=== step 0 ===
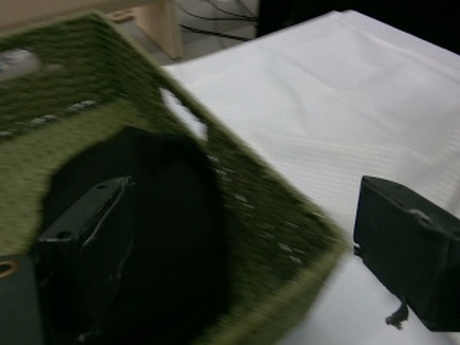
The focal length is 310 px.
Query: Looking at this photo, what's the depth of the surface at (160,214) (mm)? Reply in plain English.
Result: Looks like 258 millimeters.
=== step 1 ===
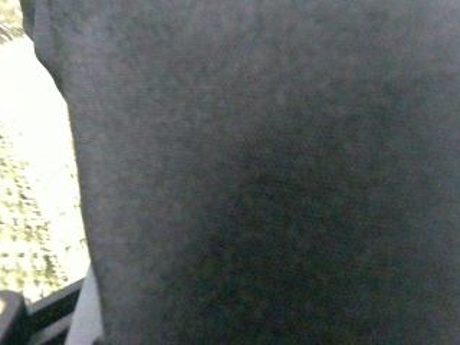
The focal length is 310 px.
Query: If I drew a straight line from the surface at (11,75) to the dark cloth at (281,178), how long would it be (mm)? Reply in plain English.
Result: About 273 millimeters.
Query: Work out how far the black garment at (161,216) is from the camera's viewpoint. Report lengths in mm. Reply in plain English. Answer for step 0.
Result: Somewhere near 257 millimeters.
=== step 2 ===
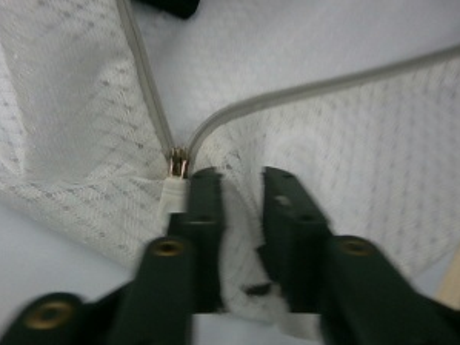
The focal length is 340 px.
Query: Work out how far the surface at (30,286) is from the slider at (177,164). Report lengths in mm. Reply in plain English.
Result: I'd say 79 millimeters.
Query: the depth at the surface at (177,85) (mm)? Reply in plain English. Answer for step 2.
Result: That's 156 millimeters.
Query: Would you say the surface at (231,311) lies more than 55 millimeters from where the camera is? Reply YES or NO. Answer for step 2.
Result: YES
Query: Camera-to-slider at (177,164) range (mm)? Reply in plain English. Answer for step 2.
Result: It's roughly 114 millimeters from the lens.
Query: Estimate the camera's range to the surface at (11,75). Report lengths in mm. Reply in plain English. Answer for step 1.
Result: Estimated at 238 millimeters.
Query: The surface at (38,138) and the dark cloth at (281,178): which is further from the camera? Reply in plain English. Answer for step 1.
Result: It would be the surface at (38,138).
